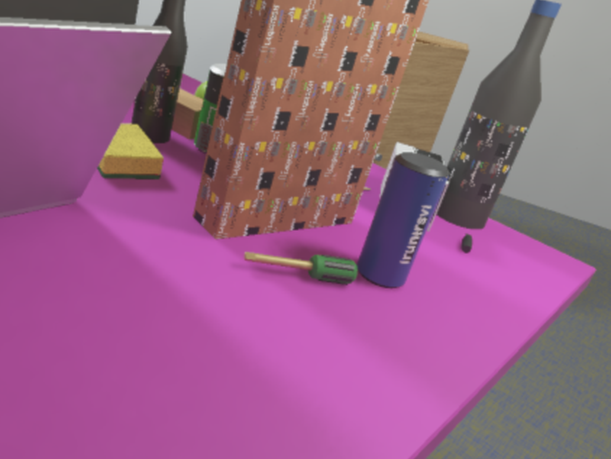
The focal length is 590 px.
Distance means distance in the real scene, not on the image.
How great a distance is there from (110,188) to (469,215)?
479 millimetres

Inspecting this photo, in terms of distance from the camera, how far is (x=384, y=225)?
60.2cm

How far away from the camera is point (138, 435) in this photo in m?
0.368

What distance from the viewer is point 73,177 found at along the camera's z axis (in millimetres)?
554

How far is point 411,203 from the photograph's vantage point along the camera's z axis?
0.584m

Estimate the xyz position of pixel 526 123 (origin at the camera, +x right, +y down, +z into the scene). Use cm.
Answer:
(27.7, -13.7, 78.8)

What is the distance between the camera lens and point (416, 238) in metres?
0.604

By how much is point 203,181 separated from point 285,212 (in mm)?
101

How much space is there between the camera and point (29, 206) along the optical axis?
0.547 m

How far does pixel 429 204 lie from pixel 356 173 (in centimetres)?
13.8

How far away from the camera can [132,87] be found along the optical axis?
19.57 inches

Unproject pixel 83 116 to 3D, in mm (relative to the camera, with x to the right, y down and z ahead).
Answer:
(-193, -99, 486)

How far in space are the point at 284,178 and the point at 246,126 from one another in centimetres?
9.0

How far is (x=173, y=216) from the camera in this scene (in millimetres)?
633
